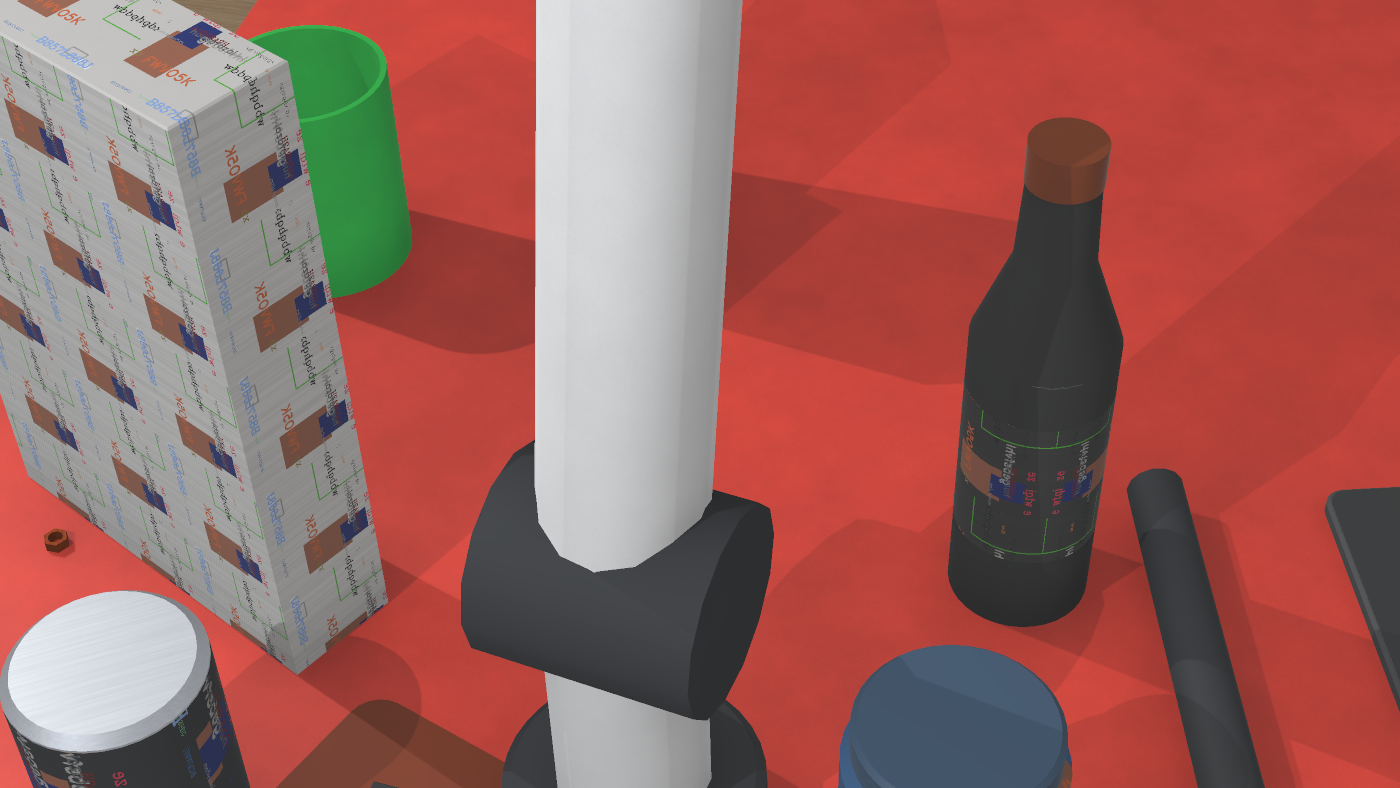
The box at (179, 315) is at a depth of 755 millimeters.
Along the camera's viewing axis, the nut at (56, 536) is 933 millimeters out.
The 3D distance between the box at (179, 315) and the bottle at (1039, 394) comes to 322 millimeters.
